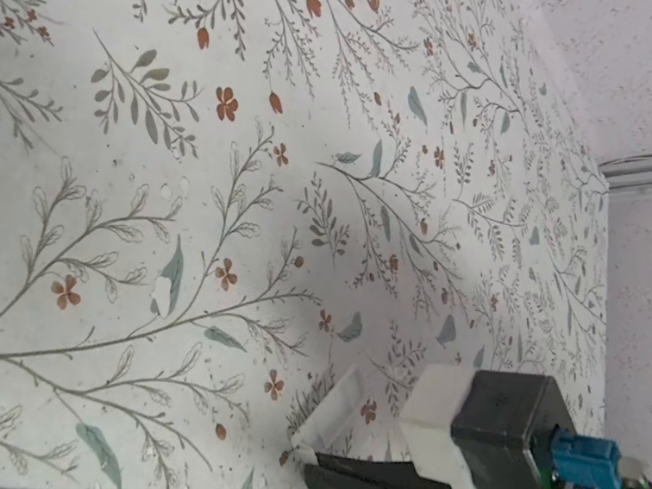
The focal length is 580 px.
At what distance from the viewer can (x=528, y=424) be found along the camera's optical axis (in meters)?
0.20

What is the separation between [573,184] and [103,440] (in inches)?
27.30

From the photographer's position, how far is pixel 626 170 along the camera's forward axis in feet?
3.06

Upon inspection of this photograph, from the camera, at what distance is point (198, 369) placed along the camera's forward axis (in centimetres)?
25.7

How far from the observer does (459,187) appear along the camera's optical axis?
0.51 m

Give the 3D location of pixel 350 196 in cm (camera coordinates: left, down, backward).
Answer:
(-1.1, -2.8, -37.1)

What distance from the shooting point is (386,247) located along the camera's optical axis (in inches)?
15.80

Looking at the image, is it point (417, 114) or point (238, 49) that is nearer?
point (238, 49)

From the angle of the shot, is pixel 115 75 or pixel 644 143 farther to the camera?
pixel 644 143

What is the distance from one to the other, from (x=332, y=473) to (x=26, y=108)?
0.22 meters

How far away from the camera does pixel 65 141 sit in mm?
209

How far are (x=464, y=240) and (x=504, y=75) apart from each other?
19.1 centimetres

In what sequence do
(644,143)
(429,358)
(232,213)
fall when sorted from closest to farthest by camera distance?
1. (232,213)
2. (429,358)
3. (644,143)

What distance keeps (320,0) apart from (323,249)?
0.14 m

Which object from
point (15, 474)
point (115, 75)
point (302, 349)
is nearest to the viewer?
point (15, 474)

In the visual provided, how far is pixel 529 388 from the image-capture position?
0.689ft

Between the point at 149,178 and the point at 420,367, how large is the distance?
0.26 meters

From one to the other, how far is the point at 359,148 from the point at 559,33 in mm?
473

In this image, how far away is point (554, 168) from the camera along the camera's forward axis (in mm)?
721

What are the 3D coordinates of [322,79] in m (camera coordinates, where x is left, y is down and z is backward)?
(0.006, -0.093, -0.353)

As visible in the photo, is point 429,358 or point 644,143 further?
point 644,143

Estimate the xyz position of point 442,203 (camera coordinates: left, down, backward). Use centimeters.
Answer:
(-8.4, -3.0, -47.7)

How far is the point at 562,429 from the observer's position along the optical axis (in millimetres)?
212
